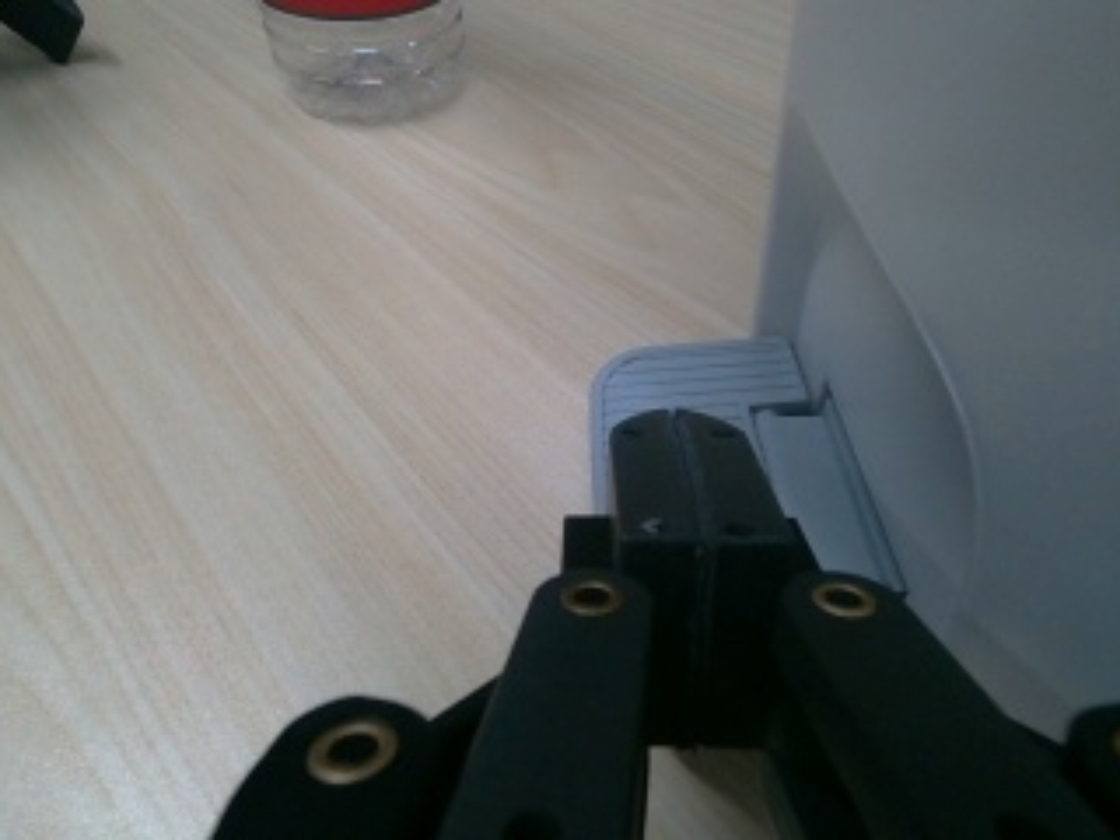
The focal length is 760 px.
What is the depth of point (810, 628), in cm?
6.4
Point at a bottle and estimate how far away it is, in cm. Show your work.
Position in the image: (365, 54)
Opposite edges: (278, 63), (453, 63)
Size in the image = 453 - 278 = 175 px
Real size ~ 5.6 cm
Distance = focal length * real size / size in the image = 760 * 5.6 / 175 = 24.3 cm
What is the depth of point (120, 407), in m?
0.17
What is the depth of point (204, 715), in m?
0.12
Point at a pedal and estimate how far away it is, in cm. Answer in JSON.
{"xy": [642, 372], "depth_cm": 12.0}
